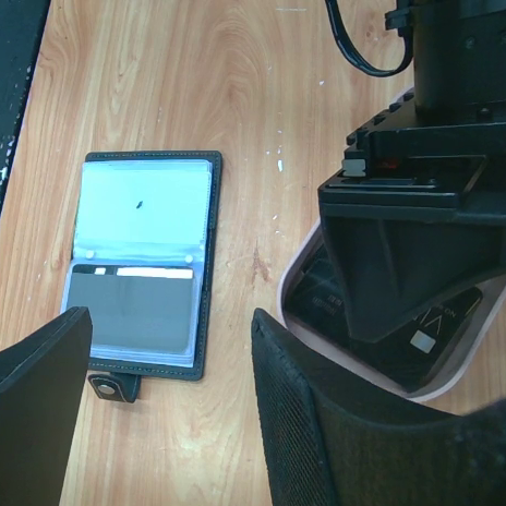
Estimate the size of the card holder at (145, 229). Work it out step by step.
Actual size ≈ 17.1 cm
Edge pixels: (127, 401), (150, 152)
Size in the image = sqrt((150 - 127)^2 + (401 - 152)^2) = 250 px
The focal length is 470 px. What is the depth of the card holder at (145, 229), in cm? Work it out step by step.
Distance from the camera = focal length * actual size / size in the image = 470 * 17.1 / 250 = 32.1 cm
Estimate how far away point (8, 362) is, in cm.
9.8
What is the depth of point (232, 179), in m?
0.331
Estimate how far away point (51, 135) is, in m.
0.376
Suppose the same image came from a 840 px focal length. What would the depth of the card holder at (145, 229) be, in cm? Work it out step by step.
Distance from the camera = focal length * actual size / size in the image = 840 * 17.1 / 250 = 57.5 cm
